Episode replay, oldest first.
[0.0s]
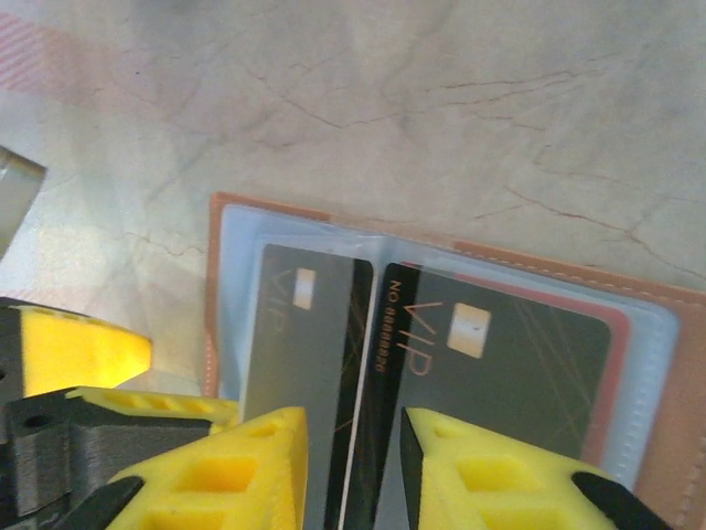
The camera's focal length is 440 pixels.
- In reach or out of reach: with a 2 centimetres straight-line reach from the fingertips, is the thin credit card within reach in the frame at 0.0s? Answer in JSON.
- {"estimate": false}
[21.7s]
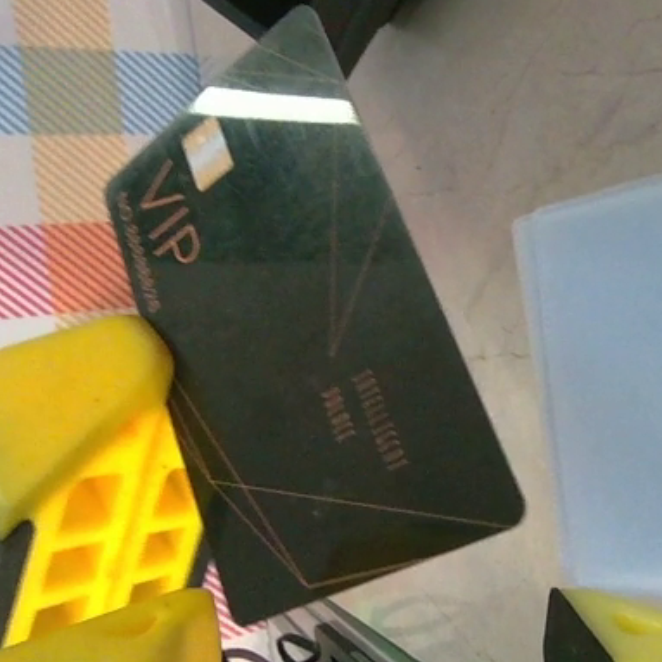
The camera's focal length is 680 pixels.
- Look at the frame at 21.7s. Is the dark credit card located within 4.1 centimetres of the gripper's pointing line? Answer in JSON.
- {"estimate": true}
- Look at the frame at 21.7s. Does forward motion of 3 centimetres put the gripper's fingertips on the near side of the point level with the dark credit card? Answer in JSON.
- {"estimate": false}
